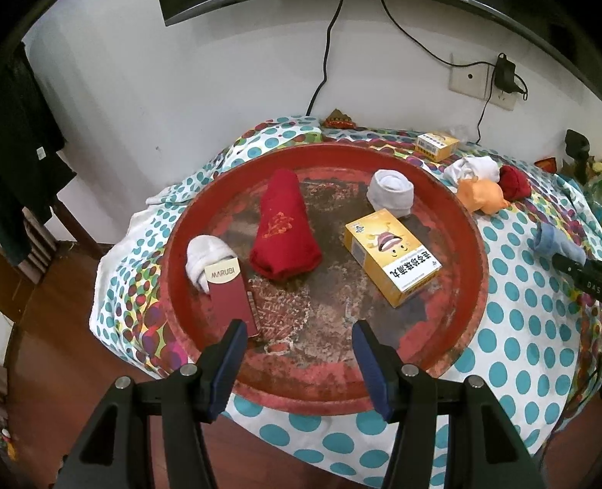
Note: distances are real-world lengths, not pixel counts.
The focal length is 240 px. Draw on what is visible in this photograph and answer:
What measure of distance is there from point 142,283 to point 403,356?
428 millimetres

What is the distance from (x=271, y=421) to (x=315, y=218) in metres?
0.212

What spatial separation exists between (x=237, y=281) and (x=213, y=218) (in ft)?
0.484

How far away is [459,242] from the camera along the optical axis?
21.5 cm

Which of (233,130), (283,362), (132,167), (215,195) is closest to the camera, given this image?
(283,362)

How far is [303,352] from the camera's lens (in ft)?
0.570

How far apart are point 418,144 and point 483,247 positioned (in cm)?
25.0

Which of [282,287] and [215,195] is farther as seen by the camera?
[215,195]

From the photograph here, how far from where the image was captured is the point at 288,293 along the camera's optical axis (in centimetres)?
21.1

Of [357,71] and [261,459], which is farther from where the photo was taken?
[261,459]

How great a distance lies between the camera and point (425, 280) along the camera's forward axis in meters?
0.176

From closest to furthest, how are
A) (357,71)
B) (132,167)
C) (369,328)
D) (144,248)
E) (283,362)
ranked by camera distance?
(369,328)
(283,362)
(357,71)
(144,248)
(132,167)

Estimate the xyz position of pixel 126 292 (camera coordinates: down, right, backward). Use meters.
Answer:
(0.086, -0.333, -0.353)

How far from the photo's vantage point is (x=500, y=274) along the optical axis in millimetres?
193

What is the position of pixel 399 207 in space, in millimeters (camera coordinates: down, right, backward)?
(-41, 106, -238)

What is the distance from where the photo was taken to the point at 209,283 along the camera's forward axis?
16.7 centimetres

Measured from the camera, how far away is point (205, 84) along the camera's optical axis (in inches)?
16.15

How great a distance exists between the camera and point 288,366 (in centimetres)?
16.7

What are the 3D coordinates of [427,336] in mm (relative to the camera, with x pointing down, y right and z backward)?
(76, 107, -168)

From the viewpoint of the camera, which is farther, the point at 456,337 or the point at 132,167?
the point at 132,167

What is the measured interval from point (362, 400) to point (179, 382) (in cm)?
10.4

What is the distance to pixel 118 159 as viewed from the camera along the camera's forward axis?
59.5cm

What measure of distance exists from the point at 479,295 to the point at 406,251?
75 millimetres
